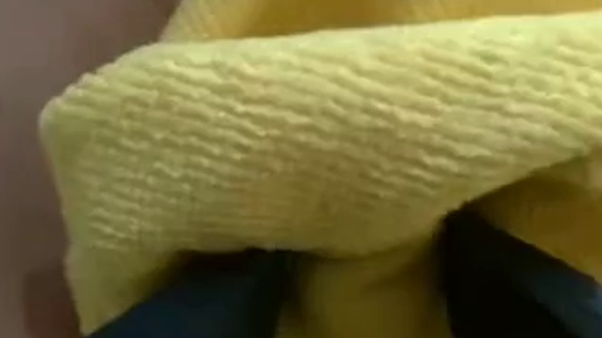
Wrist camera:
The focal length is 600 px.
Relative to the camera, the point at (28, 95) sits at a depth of ten centimetres.
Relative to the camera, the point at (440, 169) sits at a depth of seven centimetres.
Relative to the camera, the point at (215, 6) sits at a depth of eight centimetres.
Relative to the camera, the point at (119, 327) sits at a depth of seven centimetres.
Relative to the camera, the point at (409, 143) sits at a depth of six centimetres.
